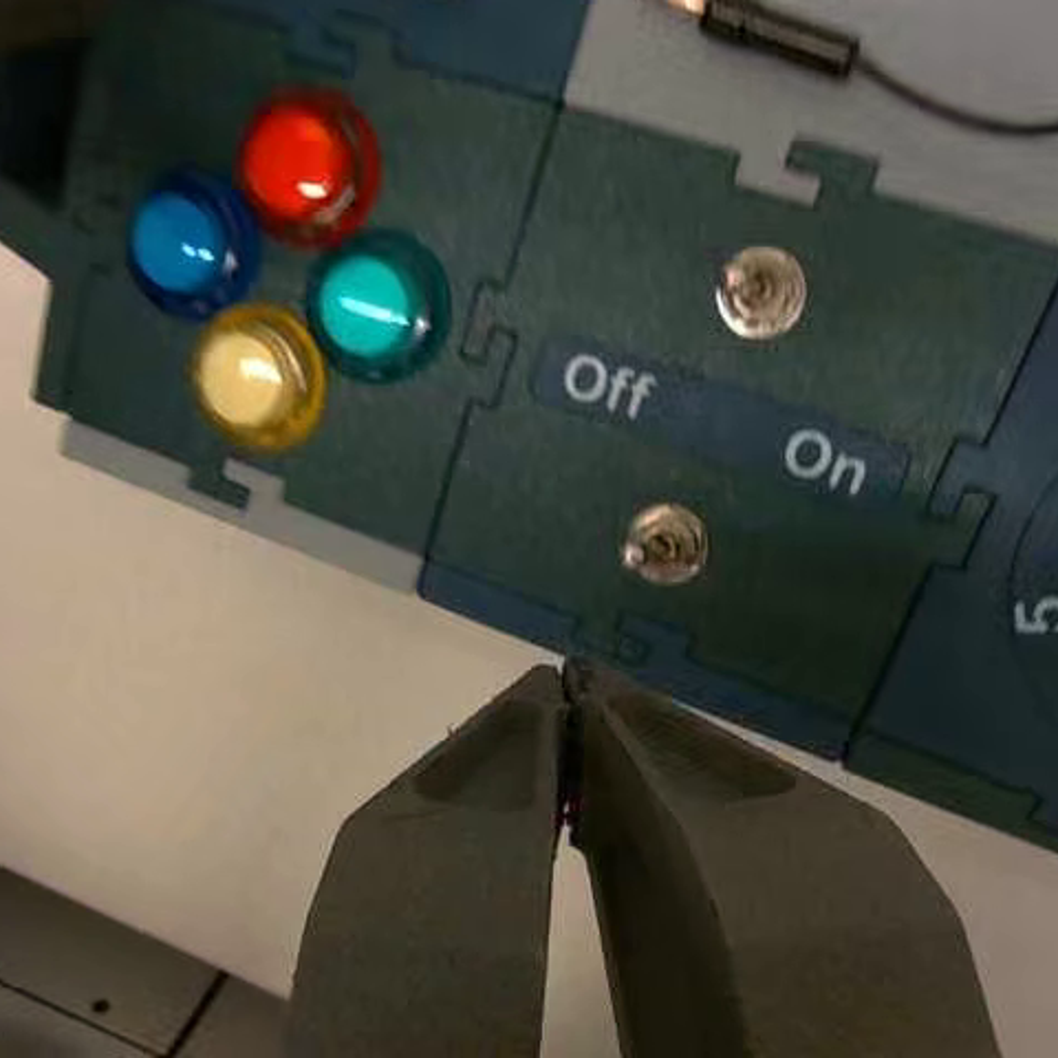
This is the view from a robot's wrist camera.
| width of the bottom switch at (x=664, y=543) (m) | 0.017 |
